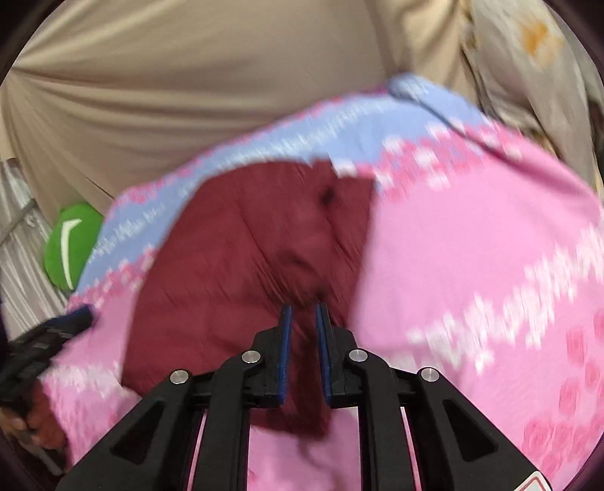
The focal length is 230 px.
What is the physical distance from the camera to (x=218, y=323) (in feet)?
0.536

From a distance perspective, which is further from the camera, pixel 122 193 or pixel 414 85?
pixel 122 193

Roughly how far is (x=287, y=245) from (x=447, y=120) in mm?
391

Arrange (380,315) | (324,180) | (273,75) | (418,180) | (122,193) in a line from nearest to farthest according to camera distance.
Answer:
(380,315), (324,180), (418,180), (273,75), (122,193)

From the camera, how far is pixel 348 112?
1.427ft

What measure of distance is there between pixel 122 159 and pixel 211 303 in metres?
0.664

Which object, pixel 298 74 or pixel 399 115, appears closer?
pixel 399 115

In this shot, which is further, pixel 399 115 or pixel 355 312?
pixel 399 115

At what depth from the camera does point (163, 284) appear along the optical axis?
197mm

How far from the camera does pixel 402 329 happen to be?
0.182m

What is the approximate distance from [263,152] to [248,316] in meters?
0.406

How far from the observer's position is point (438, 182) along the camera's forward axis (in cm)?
27.7

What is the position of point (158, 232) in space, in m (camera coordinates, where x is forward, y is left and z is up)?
(0.485, 0.346, 0.054)

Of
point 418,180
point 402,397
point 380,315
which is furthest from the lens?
point 418,180

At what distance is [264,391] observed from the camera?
2.51 inches

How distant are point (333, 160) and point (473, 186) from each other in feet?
0.772

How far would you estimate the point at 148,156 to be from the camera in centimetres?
52.4

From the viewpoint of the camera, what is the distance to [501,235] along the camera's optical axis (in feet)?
0.636

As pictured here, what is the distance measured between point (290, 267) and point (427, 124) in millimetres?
379

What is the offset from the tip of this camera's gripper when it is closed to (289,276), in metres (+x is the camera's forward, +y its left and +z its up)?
(0.047, 0.010, 0.020)

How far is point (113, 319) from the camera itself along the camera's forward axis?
1.186ft

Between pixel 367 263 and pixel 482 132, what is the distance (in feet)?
1.112

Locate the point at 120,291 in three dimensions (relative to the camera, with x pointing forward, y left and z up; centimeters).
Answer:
(41.6, 42.2, -8.3)

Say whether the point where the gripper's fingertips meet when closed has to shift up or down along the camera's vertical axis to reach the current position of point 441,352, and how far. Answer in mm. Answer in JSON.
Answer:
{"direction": "down", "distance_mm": 43}

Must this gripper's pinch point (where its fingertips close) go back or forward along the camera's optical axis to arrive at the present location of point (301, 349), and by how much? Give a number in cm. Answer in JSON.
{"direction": "forward", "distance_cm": 2.3}

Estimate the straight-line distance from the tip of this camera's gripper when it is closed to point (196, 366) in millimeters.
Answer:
91

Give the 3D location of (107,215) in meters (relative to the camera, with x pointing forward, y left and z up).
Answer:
(0.591, 0.676, 0.138)
